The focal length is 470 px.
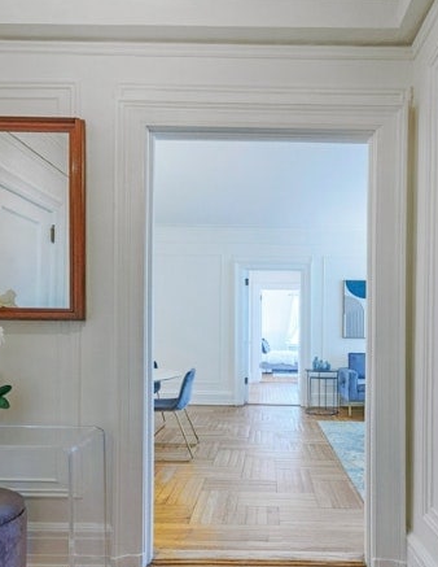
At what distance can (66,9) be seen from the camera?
206cm

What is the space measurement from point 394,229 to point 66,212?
151 centimetres

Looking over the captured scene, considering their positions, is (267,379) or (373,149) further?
(267,379)

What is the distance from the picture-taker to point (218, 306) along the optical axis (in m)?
6.48

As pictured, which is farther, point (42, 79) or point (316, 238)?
point (316, 238)

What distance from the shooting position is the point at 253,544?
2.40 metres

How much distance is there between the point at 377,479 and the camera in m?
2.16

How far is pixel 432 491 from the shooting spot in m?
1.95

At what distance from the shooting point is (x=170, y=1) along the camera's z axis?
206cm

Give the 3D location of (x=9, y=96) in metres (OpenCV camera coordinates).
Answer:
(-0.97, -0.86, 2.20)

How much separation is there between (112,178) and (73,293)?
0.56 metres

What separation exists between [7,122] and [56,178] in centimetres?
33

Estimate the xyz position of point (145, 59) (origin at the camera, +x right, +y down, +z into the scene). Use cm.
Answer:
(-34, -104, 220)

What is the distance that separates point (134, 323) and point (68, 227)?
0.53 metres

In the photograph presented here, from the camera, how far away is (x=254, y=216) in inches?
240

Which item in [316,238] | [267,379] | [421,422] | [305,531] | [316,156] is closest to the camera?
[421,422]

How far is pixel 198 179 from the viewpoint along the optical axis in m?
5.17

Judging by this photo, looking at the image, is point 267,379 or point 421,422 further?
point 267,379

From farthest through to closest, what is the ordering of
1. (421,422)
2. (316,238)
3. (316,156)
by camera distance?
(316,238) > (316,156) > (421,422)

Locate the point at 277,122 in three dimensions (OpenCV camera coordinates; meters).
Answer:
(0.27, -0.74, 2.18)

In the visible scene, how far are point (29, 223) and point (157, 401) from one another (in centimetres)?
232

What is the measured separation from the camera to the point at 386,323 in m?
2.16

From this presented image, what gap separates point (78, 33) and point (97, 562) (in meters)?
2.39
